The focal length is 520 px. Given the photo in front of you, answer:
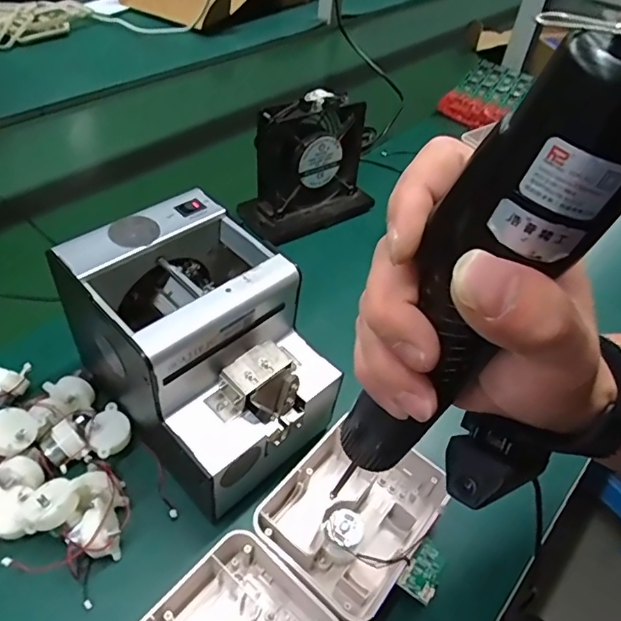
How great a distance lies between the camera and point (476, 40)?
3.627 ft

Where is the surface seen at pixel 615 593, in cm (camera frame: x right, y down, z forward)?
(63.2, 58.6, 107.2)

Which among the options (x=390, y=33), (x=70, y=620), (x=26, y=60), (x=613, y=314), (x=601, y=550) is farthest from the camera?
(x=390, y=33)

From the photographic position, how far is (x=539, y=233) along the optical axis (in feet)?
0.455

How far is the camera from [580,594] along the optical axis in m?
1.094

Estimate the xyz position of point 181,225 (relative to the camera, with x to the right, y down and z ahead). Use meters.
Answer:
(-0.094, -0.062, 0.379)

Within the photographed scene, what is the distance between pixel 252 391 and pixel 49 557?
0.179 meters

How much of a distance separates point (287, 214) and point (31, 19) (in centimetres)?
75.0

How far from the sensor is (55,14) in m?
1.010

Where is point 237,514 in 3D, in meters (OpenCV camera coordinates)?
(-0.055, 0.152, 0.388)

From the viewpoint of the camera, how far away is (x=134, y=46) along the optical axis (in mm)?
995

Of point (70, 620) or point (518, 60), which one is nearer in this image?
point (70, 620)

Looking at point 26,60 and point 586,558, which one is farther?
point 586,558

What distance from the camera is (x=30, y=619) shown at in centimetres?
33.0

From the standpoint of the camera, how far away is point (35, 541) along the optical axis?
354 millimetres

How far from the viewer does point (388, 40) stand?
121.2cm

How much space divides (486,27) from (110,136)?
89.1 centimetres

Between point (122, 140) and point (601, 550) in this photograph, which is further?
point (122, 140)

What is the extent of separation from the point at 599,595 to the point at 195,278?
44.91 inches

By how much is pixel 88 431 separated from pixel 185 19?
943 millimetres

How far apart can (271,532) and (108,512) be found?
0.113 meters

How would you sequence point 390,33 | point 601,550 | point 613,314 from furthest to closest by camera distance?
point 390,33 > point 601,550 > point 613,314

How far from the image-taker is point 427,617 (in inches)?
15.43
